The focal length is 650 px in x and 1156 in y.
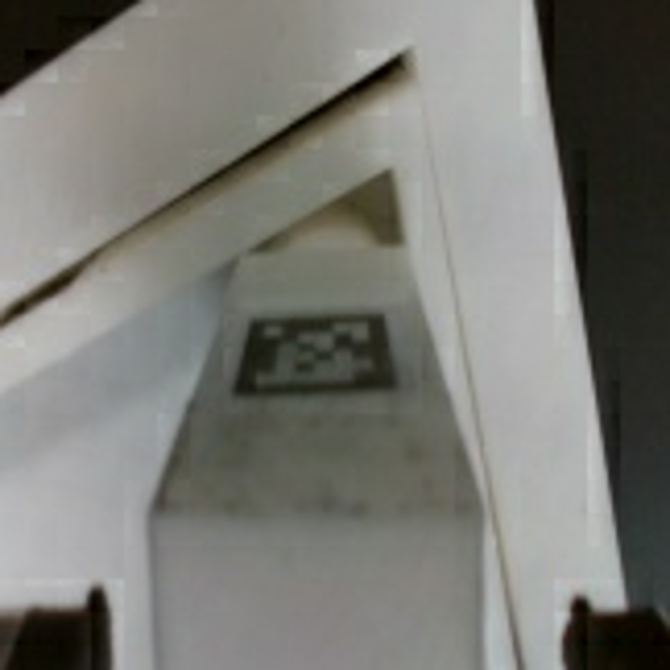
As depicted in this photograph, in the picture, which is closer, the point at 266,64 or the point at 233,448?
the point at 233,448

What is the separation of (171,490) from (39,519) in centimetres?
11.0

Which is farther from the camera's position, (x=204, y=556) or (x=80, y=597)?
(x=80, y=597)

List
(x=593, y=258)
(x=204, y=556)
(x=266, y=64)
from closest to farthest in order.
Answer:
(x=204, y=556), (x=266, y=64), (x=593, y=258)

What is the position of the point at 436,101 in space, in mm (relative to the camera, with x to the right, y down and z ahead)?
(18, -23, 115)

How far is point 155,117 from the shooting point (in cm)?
11.6

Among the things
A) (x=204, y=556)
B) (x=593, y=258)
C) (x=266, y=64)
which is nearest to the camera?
(x=204, y=556)

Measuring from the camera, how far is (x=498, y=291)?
121 mm

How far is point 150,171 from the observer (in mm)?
118

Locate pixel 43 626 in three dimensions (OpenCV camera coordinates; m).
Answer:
(-0.034, 0.019, 0.076)

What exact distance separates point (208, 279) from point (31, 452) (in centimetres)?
5.0

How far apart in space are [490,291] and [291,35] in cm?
4.4

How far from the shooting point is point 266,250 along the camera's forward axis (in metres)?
0.123

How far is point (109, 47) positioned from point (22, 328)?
35mm

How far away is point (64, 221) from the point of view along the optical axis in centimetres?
11.9

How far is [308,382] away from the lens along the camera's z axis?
8.0 centimetres

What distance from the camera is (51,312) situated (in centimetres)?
12.2

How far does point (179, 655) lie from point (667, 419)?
0.129 m

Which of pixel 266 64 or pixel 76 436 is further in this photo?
pixel 76 436

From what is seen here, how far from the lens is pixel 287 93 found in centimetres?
11.5

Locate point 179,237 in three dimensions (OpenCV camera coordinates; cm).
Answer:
(-2.9, -1.0, 12.0)

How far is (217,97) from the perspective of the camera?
11.6 cm

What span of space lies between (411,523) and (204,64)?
0.073 metres
